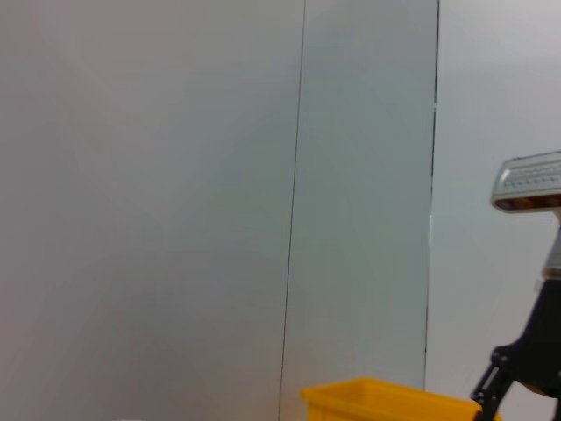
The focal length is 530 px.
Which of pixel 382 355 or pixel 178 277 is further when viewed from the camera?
pixel 382 355

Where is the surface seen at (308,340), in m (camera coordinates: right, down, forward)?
(0.048, 0.179, 0.749)

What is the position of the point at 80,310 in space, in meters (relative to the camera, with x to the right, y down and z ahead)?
(-0.180, 0.091, 0.500)

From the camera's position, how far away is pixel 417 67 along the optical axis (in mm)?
1017

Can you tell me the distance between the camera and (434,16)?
3.541 feet

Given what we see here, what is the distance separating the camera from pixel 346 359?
81.7 cm

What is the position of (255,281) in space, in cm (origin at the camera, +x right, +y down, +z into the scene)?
(-2.4, 8.6, 67.1)

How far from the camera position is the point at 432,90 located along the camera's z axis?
41.79 inches

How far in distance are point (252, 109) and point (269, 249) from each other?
0.18 m

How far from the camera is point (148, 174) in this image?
1.824 feet

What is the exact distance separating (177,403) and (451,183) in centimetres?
67.7

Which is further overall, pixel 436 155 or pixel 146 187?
pixel 436 155

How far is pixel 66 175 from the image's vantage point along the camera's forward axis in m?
0.49

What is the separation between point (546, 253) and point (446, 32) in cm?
47.4

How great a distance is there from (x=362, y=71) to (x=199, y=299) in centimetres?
48.2

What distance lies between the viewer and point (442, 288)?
1.01 metres

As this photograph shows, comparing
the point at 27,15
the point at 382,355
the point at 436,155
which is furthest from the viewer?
the point at 436,155

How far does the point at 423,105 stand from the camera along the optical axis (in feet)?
3.38

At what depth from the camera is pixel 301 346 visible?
2.413 feet

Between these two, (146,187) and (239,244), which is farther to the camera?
(239,244)

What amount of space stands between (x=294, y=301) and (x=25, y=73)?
0.43 metres

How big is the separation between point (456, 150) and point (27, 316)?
2.685ft

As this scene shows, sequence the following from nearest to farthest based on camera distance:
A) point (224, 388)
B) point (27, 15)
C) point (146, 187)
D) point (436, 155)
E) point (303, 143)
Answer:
point (27, 15)
point (146, 187)
point (224, 388)
point (303, 143)
point (436, 155)
